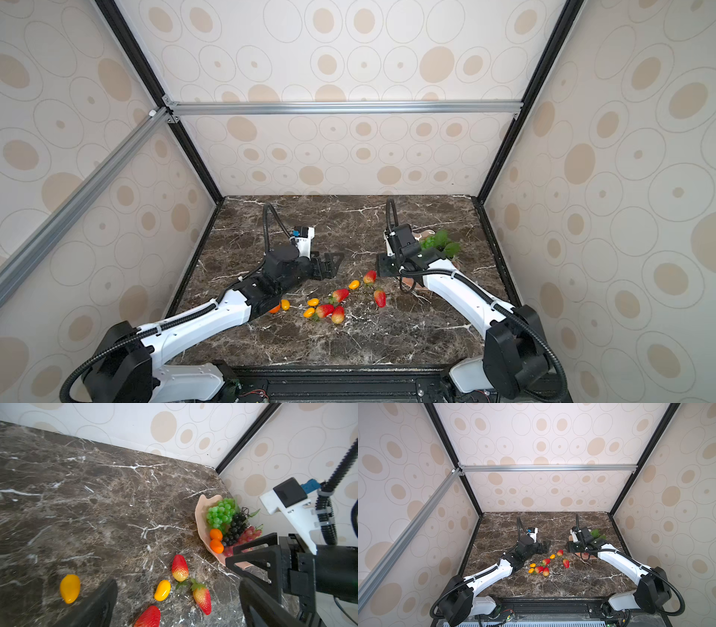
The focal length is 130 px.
Please tell me the depth of the fruit bowl at pixel (200, 519) as seen from the camera. (in cm) No need to be exact.
43 centimetres
Does the fruit bowl at pixel (200, 519) sit on the left-hand side of the gripper in this picture? Return a boolean.
false
